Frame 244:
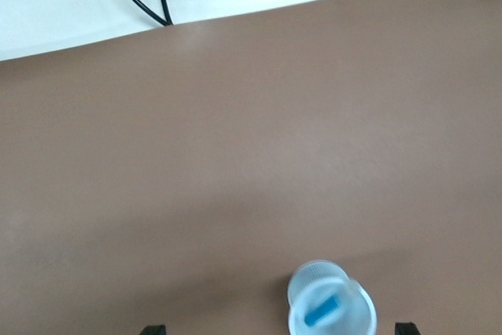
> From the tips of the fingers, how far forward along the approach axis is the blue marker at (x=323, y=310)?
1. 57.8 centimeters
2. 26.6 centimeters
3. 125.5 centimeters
2.
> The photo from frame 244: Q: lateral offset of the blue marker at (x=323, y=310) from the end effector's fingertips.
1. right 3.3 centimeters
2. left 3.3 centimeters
1.
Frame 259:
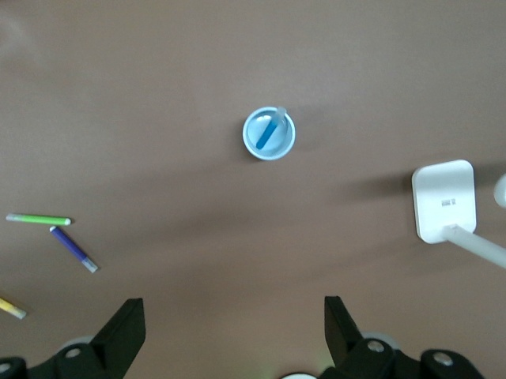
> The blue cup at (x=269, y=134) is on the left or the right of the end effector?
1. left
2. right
2.
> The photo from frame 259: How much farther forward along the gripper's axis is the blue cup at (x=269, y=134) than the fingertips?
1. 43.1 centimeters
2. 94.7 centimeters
1.
